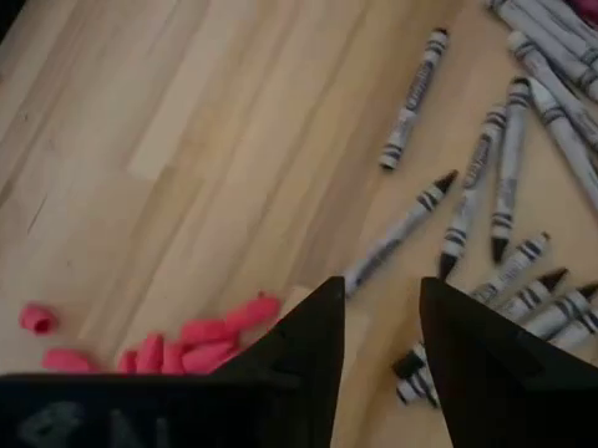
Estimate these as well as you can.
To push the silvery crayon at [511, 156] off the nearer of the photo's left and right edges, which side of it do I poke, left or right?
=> Left.
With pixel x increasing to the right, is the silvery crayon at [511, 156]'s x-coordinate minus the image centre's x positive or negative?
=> Positive.
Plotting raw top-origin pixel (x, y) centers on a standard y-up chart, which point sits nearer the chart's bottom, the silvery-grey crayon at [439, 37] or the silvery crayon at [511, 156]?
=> The silvery-grey crayon.
